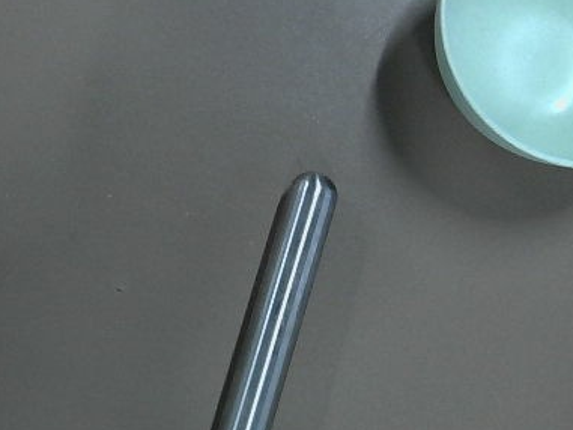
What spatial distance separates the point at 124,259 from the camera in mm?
345

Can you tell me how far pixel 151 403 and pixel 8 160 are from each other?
14.2 cm

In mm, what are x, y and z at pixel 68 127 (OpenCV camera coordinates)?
(-111, -45, 346)

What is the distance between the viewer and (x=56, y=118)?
13.61 inches

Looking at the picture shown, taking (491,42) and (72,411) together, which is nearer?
(72,411)

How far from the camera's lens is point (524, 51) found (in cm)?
36.5

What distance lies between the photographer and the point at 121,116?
349 mm

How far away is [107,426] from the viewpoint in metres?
0.339

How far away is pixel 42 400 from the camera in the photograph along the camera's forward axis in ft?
1.103

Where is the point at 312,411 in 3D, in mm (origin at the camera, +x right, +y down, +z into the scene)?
(13, 98, 351)

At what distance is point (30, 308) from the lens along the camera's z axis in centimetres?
33.8

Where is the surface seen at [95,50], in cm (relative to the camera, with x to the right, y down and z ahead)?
(-9.8, -8.5, 35.0)

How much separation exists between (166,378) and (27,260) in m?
0.091

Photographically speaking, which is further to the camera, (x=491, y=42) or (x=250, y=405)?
(x=491, y=42)

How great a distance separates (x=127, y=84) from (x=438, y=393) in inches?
8.75

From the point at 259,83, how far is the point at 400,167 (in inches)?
3.34

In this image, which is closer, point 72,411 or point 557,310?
point 72,411

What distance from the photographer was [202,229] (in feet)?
1.149

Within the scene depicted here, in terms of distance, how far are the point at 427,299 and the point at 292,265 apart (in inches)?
2.98

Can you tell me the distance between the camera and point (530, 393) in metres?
0.363
